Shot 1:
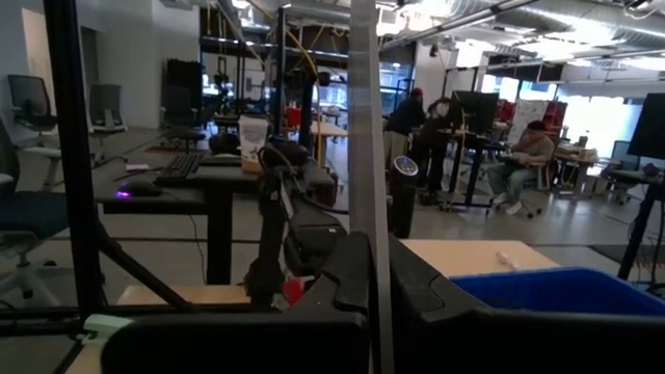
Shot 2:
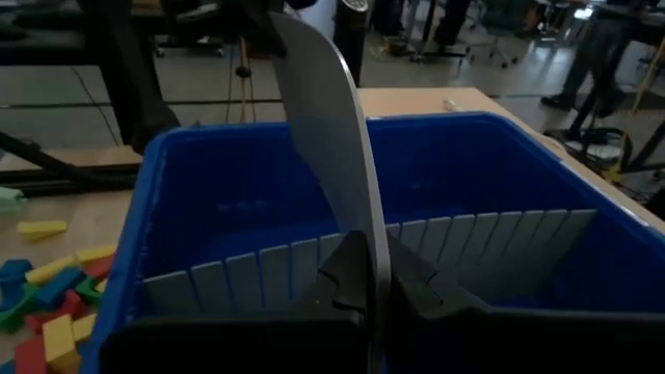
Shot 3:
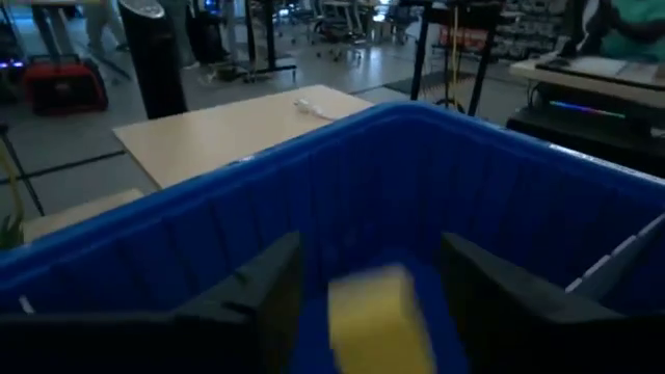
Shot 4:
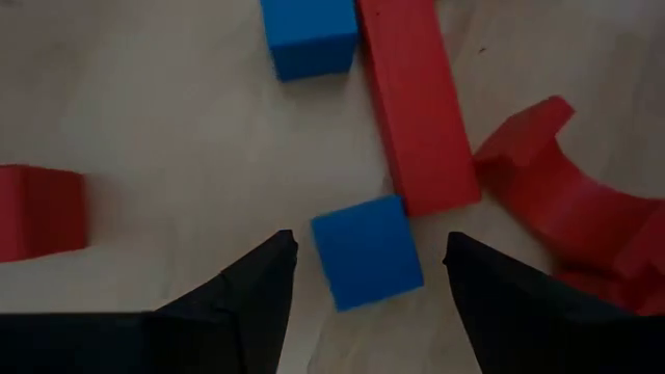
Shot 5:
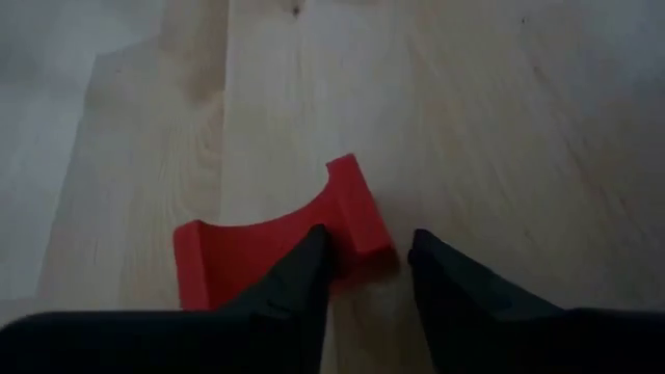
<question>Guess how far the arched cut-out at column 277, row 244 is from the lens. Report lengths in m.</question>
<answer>around 0.11 meters</answer>
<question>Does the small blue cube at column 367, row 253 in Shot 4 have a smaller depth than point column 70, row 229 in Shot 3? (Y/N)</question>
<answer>Y</answer>
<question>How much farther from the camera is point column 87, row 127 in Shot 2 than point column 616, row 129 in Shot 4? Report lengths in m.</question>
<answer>2.04 meters</answer>
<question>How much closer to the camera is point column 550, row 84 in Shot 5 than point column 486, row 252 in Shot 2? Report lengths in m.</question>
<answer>0.30 meters</answer>
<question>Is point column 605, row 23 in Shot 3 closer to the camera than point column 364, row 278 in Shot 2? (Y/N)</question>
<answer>N</answer>
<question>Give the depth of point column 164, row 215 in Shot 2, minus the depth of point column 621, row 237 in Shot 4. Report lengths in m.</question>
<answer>0.28 meters</answer>
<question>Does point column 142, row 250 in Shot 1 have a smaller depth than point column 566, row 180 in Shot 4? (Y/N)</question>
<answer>N</answer>
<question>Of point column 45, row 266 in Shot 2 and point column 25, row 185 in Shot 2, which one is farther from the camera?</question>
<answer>point column 25, row 185 in Shot 2</answer>
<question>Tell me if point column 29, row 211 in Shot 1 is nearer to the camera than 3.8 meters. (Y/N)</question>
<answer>Y</answer>
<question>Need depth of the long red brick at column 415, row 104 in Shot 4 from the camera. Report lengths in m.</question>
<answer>around 0.13 meters</answer>
